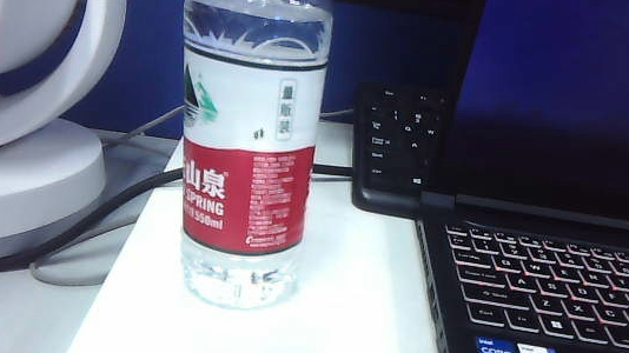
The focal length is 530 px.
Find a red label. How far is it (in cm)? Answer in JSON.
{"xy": [250, 198], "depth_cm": 24.1}
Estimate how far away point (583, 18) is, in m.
0.297
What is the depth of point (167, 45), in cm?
54.1
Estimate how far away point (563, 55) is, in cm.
30.8
